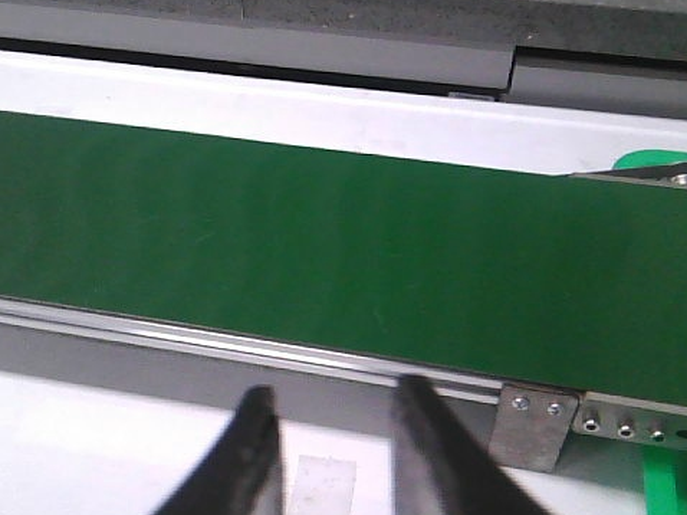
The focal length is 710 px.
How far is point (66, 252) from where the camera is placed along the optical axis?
379mm

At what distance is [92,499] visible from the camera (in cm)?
35.9

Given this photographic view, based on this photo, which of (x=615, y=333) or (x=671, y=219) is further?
(x=671, y=219)

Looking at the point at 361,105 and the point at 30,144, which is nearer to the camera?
the point at 30,144

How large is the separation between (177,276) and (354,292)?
0.305 feet

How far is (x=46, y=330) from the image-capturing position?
0.369m

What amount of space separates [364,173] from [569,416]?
180 millimetres

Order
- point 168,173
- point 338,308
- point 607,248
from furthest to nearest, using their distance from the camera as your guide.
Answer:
point 168,173, point 607,248, point 338,308

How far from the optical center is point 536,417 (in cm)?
33.9

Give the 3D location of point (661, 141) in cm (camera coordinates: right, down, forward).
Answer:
(24.5, -8.9, 55.2)

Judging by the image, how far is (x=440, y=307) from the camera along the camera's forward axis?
35.5 cm

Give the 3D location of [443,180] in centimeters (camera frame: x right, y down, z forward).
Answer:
(5.9, -4.6, 42.0)

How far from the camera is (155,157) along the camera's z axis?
434 mm

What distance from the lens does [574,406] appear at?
0.327 m

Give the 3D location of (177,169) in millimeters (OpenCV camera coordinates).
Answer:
(-101, -54, 427)

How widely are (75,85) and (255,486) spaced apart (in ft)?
1.946

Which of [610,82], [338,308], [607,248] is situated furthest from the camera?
[610,82]

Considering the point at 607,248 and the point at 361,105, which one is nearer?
the point at 607,248

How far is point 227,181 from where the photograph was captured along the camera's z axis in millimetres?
419

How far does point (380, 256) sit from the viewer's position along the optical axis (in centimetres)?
37.9

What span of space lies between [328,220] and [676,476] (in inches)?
8.73

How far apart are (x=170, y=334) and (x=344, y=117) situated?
0.288 meters

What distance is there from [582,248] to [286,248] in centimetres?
15.9
